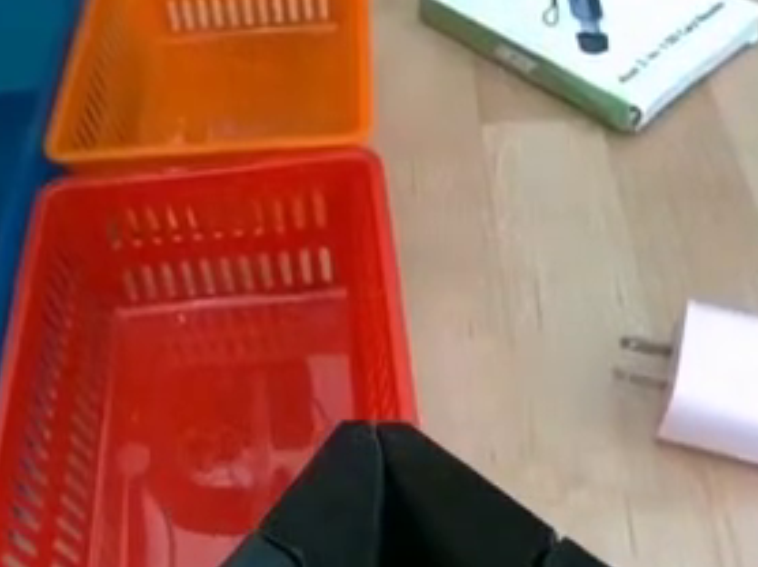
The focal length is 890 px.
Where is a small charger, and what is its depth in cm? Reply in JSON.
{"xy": [753, 385], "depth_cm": 24.6}
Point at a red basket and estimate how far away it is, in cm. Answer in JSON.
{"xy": [208, 317], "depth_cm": 31.6}
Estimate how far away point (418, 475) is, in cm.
8.7
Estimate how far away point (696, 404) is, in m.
0.249
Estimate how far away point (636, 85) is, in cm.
34.1
